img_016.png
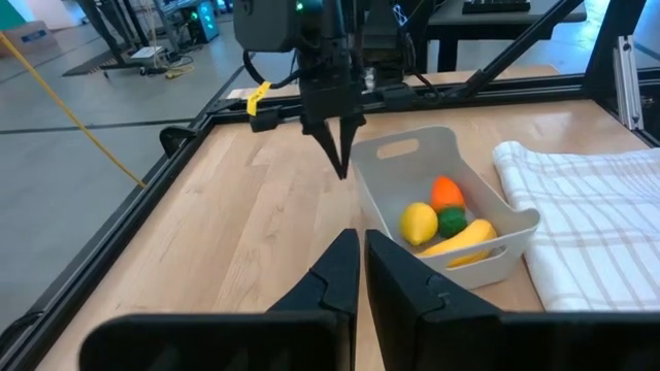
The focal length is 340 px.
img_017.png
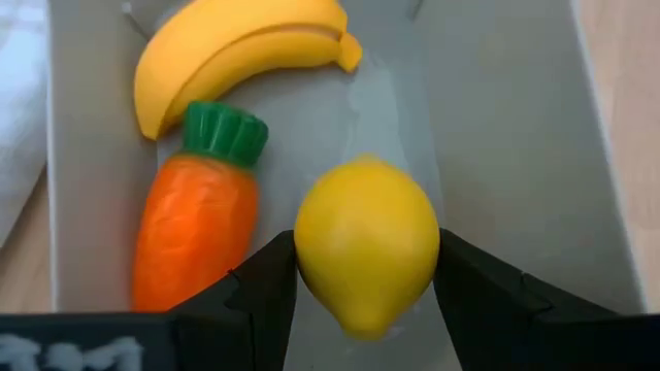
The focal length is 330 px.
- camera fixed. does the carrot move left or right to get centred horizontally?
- right
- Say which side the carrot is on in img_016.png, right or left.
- right
